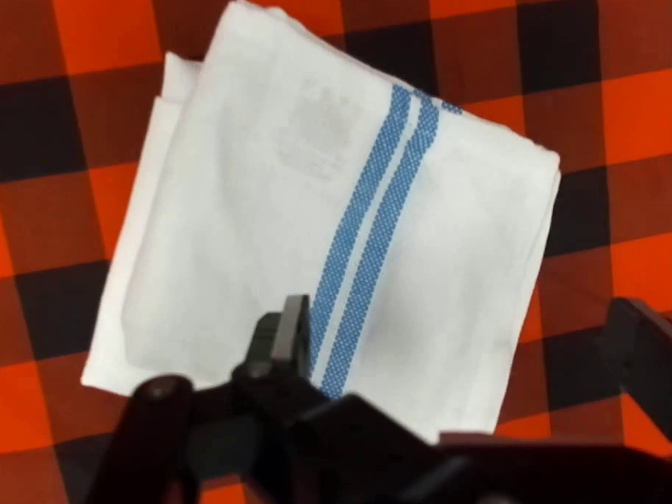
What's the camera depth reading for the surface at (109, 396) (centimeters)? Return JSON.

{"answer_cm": 26.1}

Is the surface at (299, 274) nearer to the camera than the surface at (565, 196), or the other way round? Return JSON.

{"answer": "surface at (299, 274)"}

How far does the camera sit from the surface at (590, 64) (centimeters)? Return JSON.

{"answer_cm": 25.8}

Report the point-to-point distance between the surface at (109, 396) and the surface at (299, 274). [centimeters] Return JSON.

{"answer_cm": 11.5}

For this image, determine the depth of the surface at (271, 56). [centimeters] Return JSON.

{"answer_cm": 20.9}

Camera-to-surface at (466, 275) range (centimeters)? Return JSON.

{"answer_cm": 23.3}

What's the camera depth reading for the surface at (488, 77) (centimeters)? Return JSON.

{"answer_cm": 25.4}

